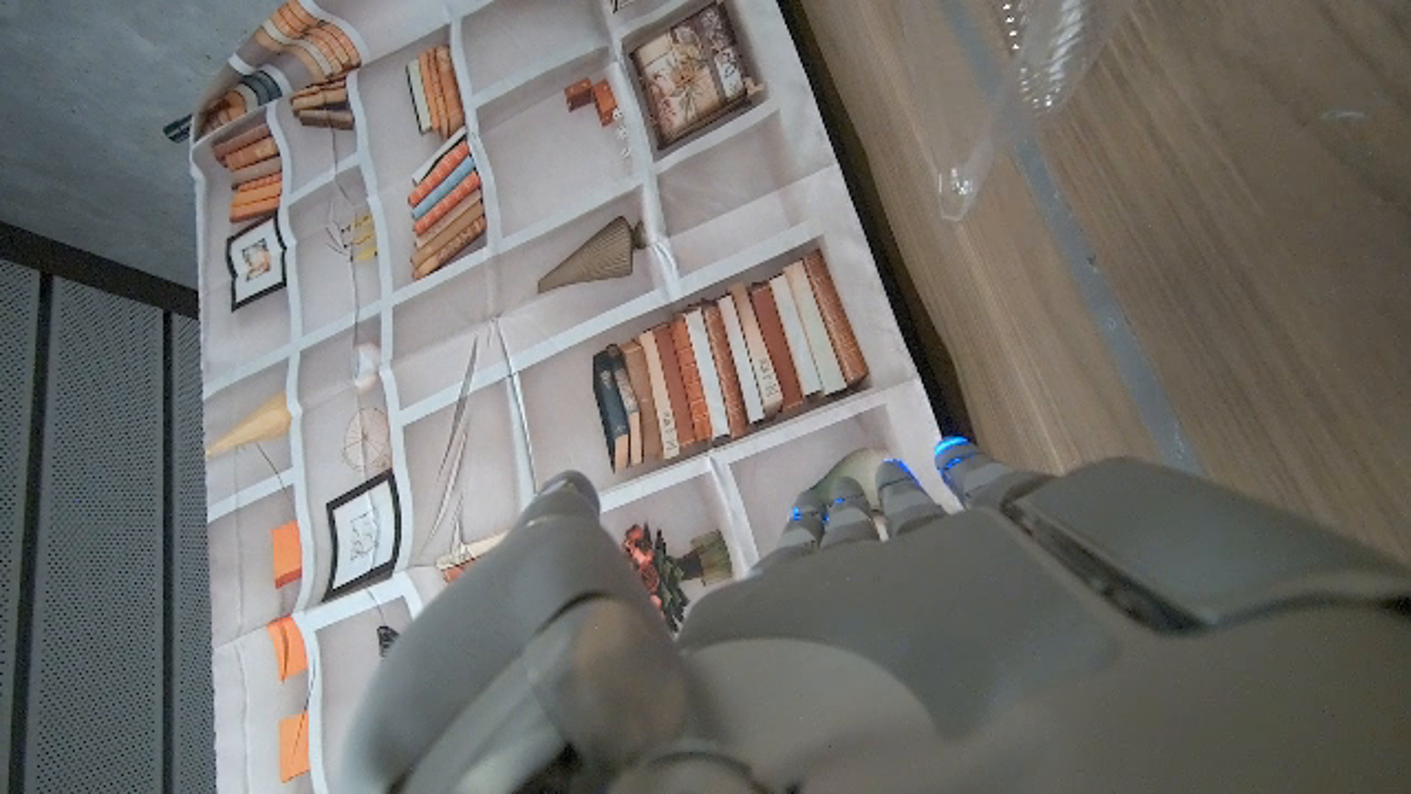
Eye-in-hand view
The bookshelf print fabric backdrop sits 62.8cm from the camera.
